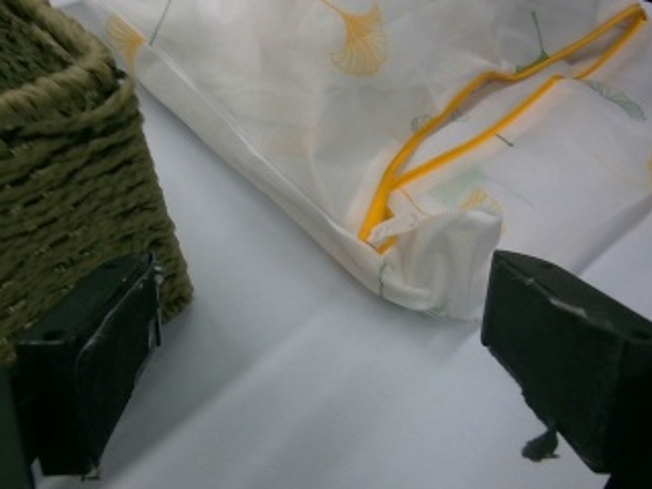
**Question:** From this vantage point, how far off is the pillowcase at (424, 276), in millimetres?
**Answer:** 190 mm or so.

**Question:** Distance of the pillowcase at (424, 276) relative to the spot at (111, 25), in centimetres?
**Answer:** approx 24.3 cm

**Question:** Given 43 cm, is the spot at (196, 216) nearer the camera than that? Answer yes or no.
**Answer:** Yes

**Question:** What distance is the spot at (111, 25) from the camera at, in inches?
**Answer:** Close to 10.4 in.

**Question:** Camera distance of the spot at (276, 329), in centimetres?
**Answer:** Approximately 19.5 cm.

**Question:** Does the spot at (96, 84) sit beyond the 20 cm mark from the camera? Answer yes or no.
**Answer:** No

